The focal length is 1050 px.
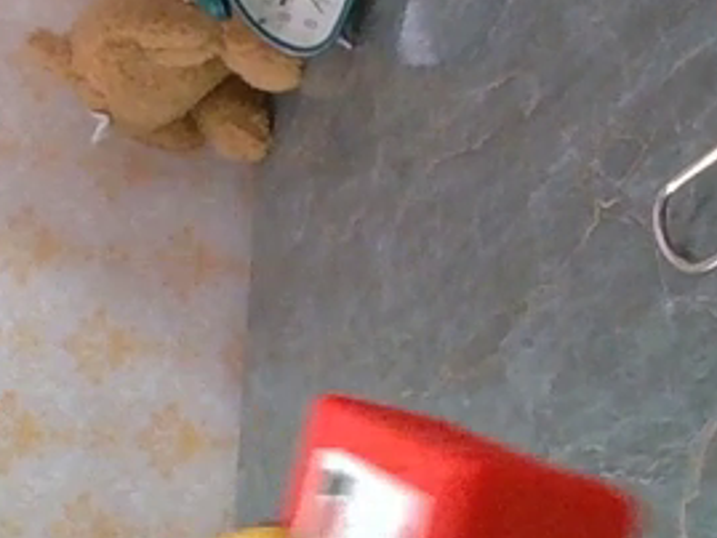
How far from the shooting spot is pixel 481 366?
0.425 metres

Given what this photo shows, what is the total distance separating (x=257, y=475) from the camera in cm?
70.2

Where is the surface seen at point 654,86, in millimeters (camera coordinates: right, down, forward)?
(95, -59, 336)

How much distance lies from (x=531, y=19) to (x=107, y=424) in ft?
1.658

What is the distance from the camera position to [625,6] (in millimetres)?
354

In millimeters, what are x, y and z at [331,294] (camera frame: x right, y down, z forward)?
(-15, 15, 600)

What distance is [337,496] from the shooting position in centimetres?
11.5

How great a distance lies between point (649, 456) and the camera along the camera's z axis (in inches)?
12.60

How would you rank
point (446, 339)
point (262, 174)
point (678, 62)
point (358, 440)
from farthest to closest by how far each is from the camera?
point (262, 174), point (446, 339), point (678, 62), point (358, 440)

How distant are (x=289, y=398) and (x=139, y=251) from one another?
0.229m

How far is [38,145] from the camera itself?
0.796 metres

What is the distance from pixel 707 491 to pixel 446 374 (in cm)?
17.1

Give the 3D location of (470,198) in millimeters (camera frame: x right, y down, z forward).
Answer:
(48, -30, 448)

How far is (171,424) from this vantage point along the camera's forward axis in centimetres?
80.8

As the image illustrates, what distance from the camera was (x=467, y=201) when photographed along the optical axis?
1.477 ft

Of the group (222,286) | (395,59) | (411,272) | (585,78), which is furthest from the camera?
(222,286)

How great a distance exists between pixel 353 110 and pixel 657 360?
314 millimetres

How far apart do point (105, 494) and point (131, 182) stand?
24.1 centimetres

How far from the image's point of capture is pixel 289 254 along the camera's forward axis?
0.678 m

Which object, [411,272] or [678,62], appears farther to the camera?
[411,272]

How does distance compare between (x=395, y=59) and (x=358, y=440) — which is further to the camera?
(x=395, y=59)

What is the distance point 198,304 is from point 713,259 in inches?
22.60

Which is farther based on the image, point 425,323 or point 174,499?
point 174,499
